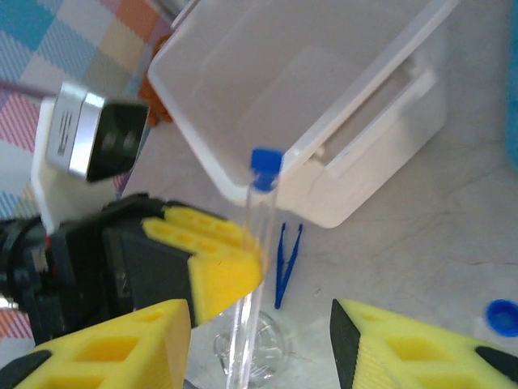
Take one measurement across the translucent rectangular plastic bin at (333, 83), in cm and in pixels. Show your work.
Physical size ≈ 28.7 cm
Opposite edges: (171, 113), (444, 113)
Size in pixels = 444 − 171 = 273 px
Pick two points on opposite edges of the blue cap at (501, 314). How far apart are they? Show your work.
Physical size ≈ 1.5 cm
Opposite edges: (501, 299), (501, 335)
Size in pixels = 335 − 299 = 36 px
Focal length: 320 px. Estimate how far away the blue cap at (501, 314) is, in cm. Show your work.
Distance from the camera = focal length × physical size / size in pixels = 320 × 1.5 / 36 = 13.3 cm
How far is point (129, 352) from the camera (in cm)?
7.0
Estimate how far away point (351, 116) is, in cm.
23.0
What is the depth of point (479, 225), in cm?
29.4
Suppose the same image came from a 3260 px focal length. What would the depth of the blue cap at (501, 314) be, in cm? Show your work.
Distance from the camera = focal length × physical size / size in pixels = 3260 × 1.5 / 36 = 135.8 cm
